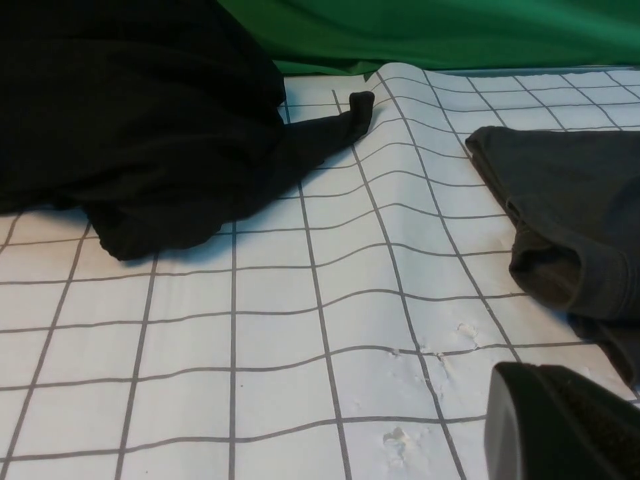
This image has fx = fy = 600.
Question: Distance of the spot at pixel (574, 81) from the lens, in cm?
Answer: approx. 58.3 cm

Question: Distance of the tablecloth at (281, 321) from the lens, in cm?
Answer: approx. 32.5 cm

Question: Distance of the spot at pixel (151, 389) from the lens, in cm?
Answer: approx. 28.7 cm

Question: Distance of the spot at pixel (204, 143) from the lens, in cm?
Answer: approx. 35.8 cm

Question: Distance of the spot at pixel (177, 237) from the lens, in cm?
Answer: approx. 35.8 cm

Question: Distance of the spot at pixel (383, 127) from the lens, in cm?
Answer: approx. 47.6 cm

